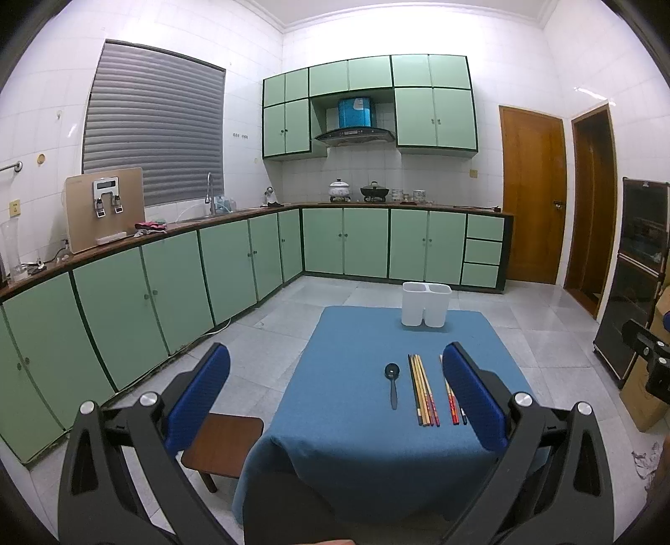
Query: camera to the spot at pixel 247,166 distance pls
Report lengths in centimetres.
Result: 255.0 cm.
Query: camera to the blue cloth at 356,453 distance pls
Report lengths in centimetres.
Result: 37.2 cm.
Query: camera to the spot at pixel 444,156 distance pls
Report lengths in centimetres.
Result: 245.9 cm.
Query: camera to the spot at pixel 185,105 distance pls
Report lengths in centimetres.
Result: 159.0 cm.
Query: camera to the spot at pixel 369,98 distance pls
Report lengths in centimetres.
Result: 230.4 cm.
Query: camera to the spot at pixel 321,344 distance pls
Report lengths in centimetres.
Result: 70.6 cm.
